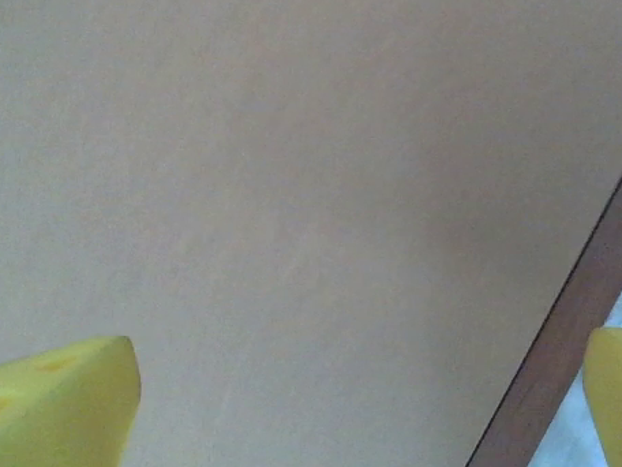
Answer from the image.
If I want the fingers aimed exactly at the board at (x=326, y=101), how do I shift them without going forward?

left: 1.1 cm, up: 0.4 cm

Along the approach direction, how far must the gripper still advance to reach the board at (x=326, y=101)?

12.2 cm

